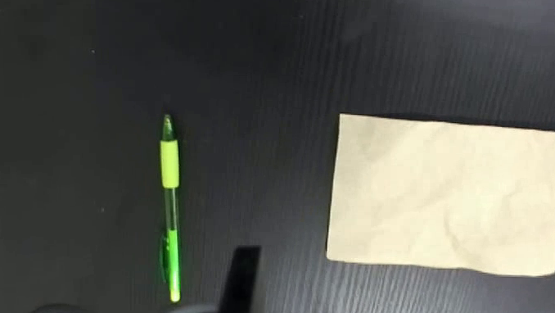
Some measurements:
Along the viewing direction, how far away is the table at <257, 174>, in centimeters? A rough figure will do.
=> approx. 42 centimeters
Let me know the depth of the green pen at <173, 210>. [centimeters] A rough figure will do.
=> approx. 43 centimeters
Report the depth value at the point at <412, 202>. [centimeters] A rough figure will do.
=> approx. 42 centimeters
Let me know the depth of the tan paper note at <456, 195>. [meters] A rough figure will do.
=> approx. 0.41 meters
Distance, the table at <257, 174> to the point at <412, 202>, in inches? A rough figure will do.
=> approx. 4 inches
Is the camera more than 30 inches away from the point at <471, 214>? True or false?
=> false
